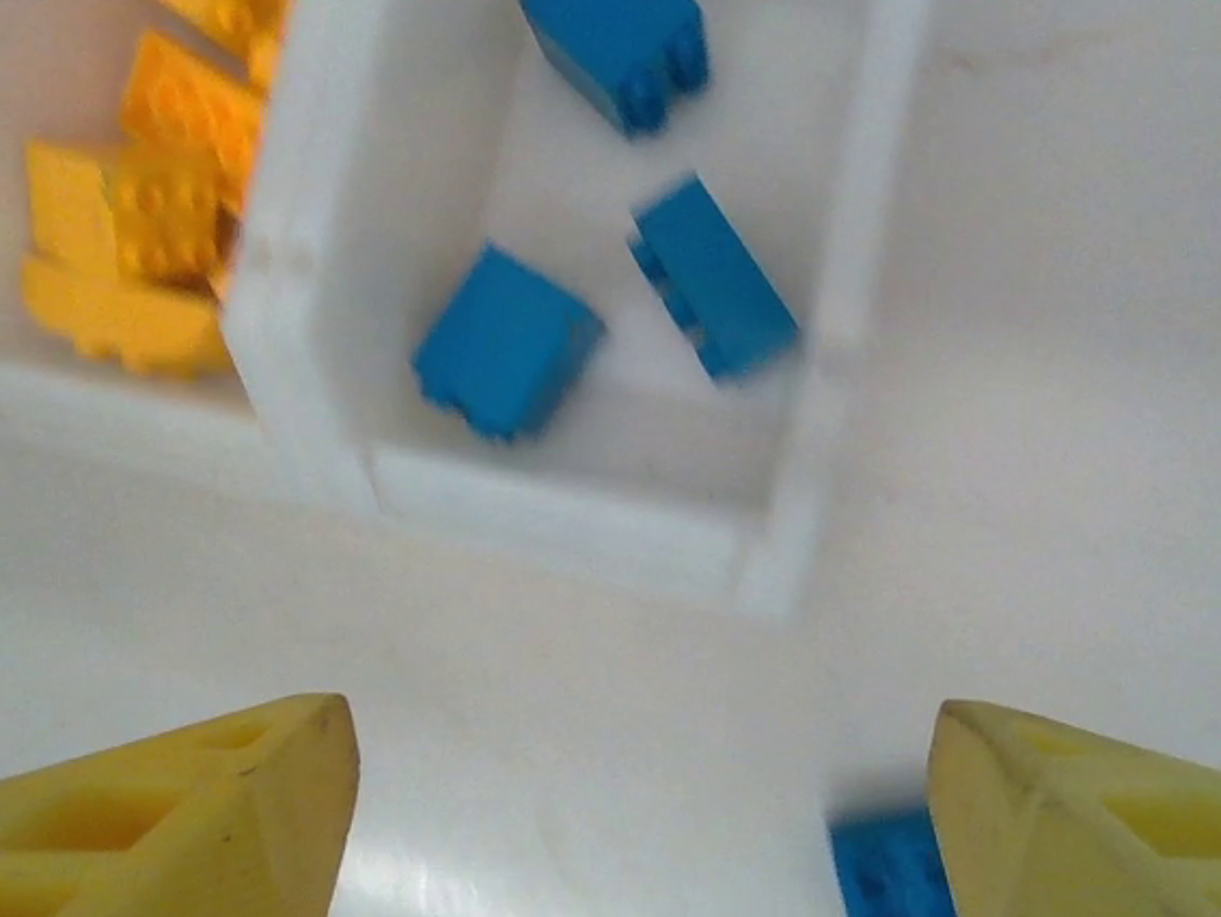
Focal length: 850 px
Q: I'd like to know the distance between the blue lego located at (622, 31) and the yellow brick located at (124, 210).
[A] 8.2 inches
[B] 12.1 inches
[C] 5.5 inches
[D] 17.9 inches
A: C
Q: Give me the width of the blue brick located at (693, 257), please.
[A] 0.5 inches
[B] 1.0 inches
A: B
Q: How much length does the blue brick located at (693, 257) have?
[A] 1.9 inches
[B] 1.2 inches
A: A
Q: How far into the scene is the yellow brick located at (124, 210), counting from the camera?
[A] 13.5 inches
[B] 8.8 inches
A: B
